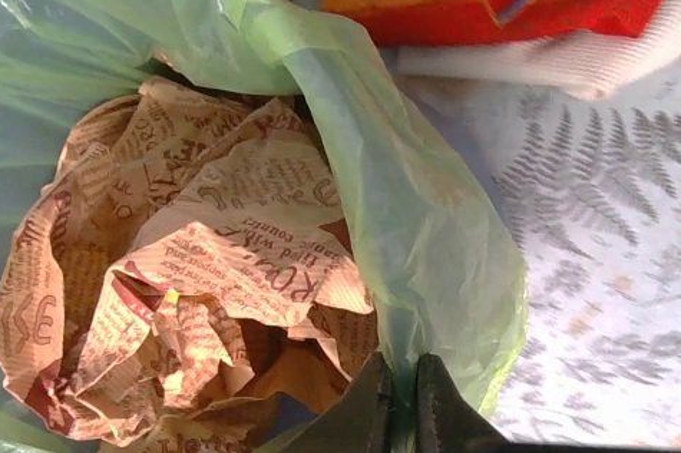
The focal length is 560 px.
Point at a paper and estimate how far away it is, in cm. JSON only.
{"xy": [182, 287], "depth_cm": 17.0}
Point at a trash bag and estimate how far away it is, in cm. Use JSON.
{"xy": [60, 50], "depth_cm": 21.6}
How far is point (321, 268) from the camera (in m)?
0.158
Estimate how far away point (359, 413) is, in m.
0.099
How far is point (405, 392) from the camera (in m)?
0.111
